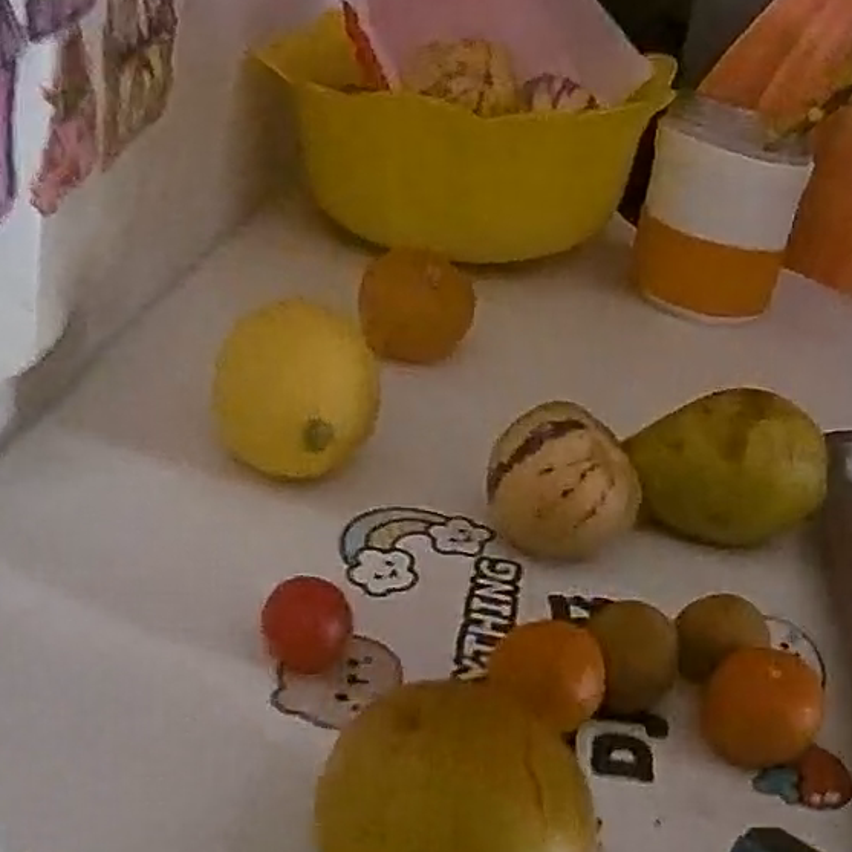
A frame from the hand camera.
Does the striped melon sit sideways between the lemon and the image's right edge? Answer: Yes
If a spotlight crossed the photo starting at the left edge, would it light the lemon before or after lighting the centre? Answer: Before
If both were identical tools, which would look larger to this wrist camera, the big yellow pear at 456,835 or the red tomato at 303,621? Answer: The big yellow pear
If the camera moved only as far as the striped melon is away, would it still fall short of the big yellow pear at 456,835? Answer: No
Measuring x from the photo's centre, increasing to the left, is the green pear at 728,468's horizontal error positive or negative? Answer: Negative
